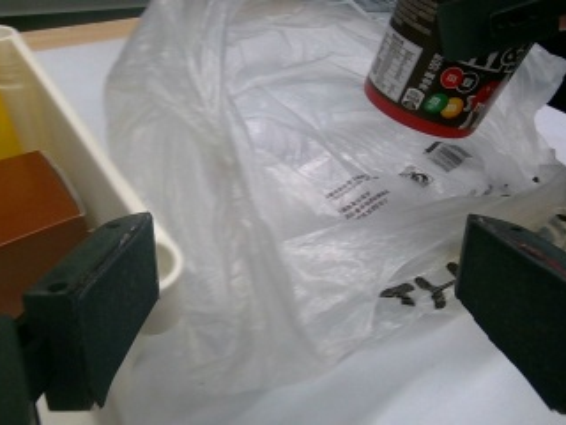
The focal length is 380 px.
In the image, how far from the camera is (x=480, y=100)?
0.179 metres

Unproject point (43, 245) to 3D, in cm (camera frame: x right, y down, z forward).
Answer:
(-9.2, 1.3, 14.4)

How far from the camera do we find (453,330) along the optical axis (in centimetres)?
20.4

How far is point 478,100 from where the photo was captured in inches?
7.03

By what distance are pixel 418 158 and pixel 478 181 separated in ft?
0.153

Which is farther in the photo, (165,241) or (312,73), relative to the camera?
(312,73)

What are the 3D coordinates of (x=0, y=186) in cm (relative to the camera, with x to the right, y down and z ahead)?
(-11.4, -1.0, 15.0)

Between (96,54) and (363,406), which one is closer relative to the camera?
(363,406)

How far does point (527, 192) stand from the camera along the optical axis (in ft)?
0.711

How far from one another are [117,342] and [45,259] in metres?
0.102

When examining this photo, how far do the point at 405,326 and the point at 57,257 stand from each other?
0.168m

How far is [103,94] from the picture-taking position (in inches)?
12.10

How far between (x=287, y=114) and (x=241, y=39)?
0.079m

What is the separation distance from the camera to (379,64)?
0.192 m

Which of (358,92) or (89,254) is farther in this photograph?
(358,92)

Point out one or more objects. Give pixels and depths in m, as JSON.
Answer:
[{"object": "tub", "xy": [444, 75], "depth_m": 0.172}, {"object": "bag", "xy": [292, 193], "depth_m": 0.250}]

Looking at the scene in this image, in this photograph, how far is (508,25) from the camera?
0.479ft

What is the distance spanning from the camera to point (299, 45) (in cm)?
36.8
